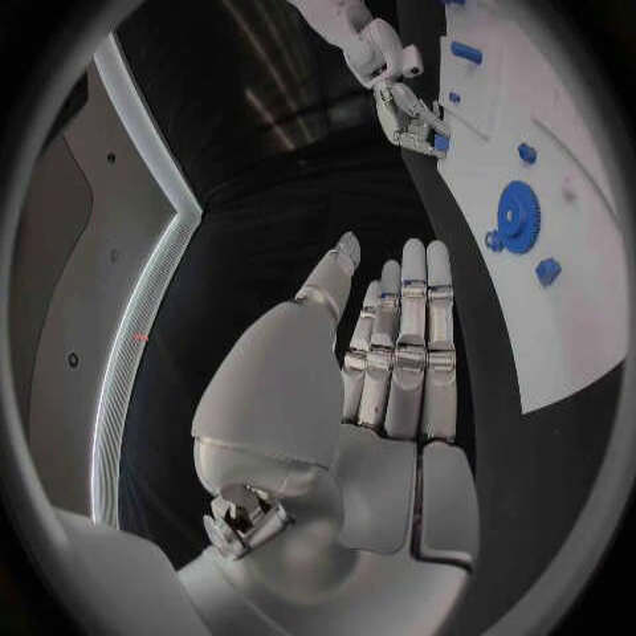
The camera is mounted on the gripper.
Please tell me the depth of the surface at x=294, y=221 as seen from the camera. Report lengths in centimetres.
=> 106.6 cm
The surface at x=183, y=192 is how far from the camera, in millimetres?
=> 1118 mm
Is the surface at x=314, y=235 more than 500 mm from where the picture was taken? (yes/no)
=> Yes
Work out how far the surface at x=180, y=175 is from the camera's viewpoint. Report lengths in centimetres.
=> 103.8 cm
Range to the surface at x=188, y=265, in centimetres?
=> 121.1 cm
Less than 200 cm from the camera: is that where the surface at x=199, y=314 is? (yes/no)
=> Yes
